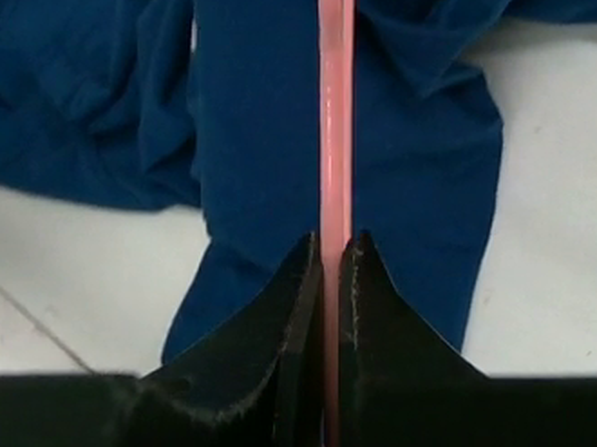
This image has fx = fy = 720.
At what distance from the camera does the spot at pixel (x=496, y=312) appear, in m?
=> Around 0.344 m
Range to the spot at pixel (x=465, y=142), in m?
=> Around 0.343 m
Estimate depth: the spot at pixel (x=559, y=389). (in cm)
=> Around 3.3 cm
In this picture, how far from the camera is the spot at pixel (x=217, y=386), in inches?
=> Around 3.0 in
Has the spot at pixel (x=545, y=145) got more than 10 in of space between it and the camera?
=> Yes
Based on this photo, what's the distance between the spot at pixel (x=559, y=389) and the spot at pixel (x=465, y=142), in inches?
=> Around 12.6 in
